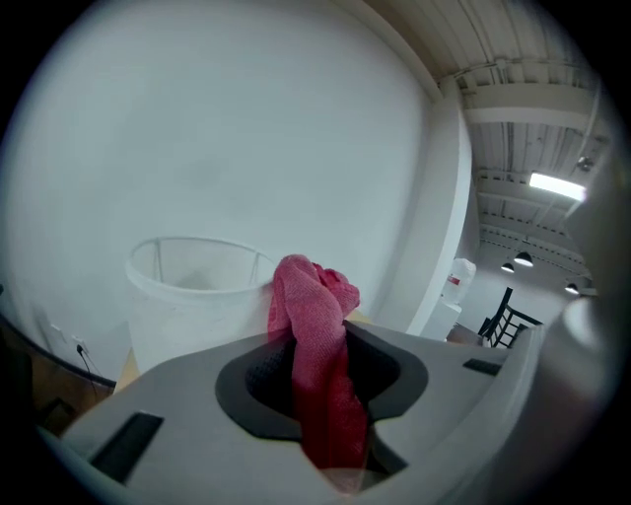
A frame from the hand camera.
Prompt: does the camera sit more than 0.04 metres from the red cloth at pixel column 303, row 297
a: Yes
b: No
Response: a

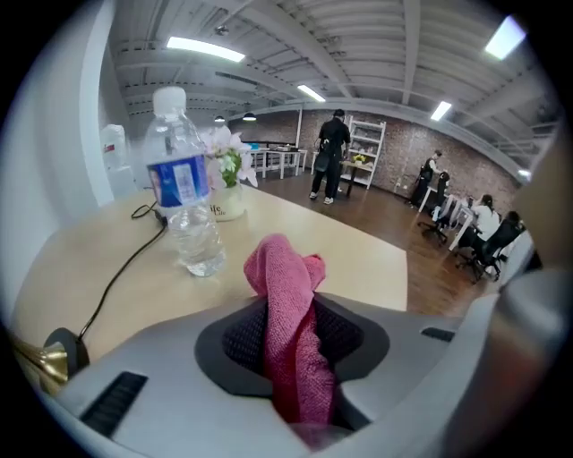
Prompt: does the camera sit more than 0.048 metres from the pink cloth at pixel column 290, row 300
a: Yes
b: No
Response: a

